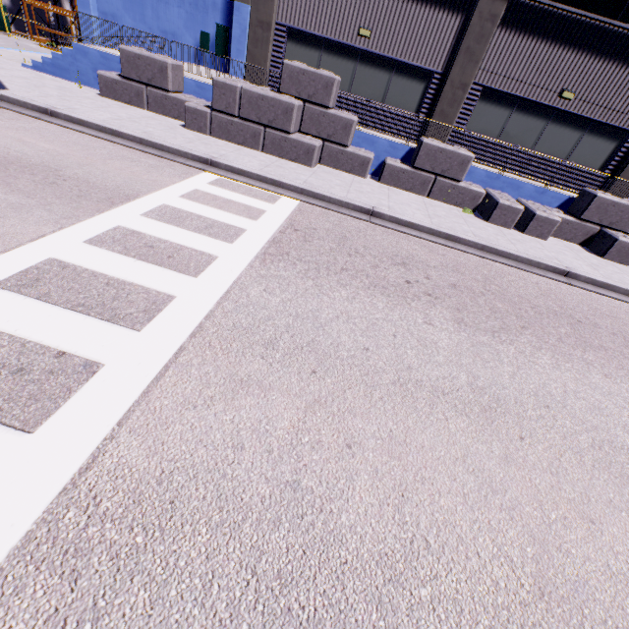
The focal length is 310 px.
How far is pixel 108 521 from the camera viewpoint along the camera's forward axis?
7.50 ft

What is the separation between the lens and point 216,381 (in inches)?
137

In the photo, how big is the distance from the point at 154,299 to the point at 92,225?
7.67ft

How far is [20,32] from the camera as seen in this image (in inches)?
874

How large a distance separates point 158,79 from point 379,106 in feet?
28.4

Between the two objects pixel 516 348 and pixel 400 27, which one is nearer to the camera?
pixel 516 348

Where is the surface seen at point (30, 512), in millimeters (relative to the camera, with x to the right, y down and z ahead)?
(-2002, 1398, 2221)

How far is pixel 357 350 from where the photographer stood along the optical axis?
447cm

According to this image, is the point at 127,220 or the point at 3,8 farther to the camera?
the point at 3,8

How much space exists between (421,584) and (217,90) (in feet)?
44.0

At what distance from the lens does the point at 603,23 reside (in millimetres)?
10719

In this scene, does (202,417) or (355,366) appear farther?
(355,366)

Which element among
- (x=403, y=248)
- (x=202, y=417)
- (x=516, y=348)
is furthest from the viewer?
(x=403, y=248)

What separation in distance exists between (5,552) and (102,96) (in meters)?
15.8

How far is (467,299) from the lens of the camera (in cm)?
666

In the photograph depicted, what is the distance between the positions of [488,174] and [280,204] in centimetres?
908

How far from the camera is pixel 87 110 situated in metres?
10.2

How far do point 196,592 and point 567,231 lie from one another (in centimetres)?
1534

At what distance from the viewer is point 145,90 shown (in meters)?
12.0

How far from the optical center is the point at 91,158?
7.75m

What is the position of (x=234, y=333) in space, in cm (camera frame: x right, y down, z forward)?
(-105, 25, 413)

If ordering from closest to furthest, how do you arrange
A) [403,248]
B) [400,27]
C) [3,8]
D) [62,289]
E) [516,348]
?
[62,289]
[516,348]
[403,248]
[400,27]
[3,8]

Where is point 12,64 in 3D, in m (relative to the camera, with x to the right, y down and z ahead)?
(-12.64, -10.46, 13.16)
